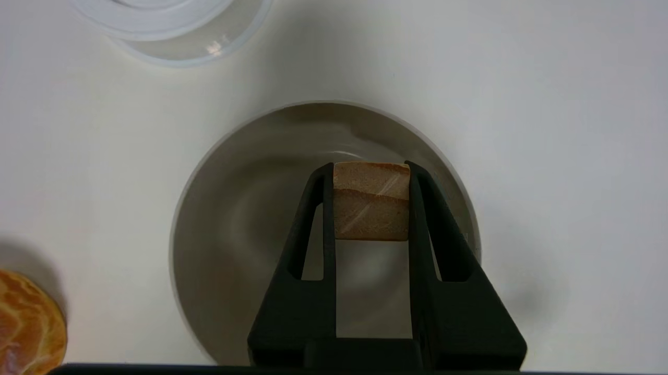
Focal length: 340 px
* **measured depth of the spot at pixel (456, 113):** 0.20 m
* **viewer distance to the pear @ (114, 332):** Not in frame
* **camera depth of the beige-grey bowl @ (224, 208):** 0.16 m
